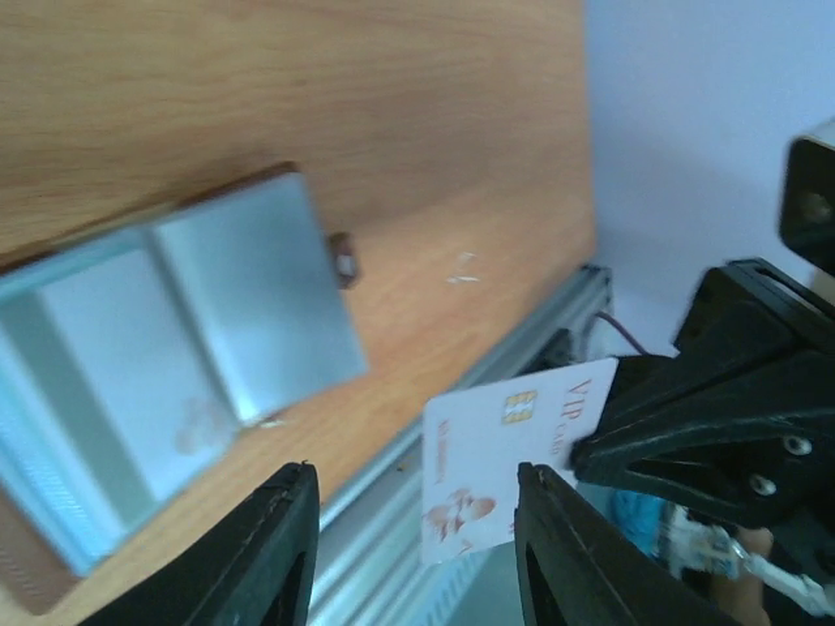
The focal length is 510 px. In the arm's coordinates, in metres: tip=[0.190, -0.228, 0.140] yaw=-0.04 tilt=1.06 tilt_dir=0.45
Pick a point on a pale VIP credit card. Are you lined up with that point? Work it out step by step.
Pale VIP credit card: pixel (485, 429)
Where the gripper would land if lowered vertically: (94, 404)
Offset right in the image ≈ 0.044 m
Offset up in the image ≈ 0.001 m
Image right, in the arm's axes = (cos(yaw), sin(yaw)) = (cos(-0.04), sin(-0.04)) = (0.999, -0.040)
Image up, in the arm's axes = (-sin(yaw), cos(yaw)) = (0.040, 0.999)
Move = offset right × image right + offset up × image up = 0.044 × (0.999, -0.040) + 0.001 × (0.040, 0.999) = (0.044, -0.001) m
Goal = tip + move = (0.190, -0.228) + (0.044, -0.001) = (0.234, -0.229) m
Distance to move = √(0.044² + (-0.001)²) = 0.044 m
Lined up (within 0.02 m)? 0.044 ≥ 0.02, so no
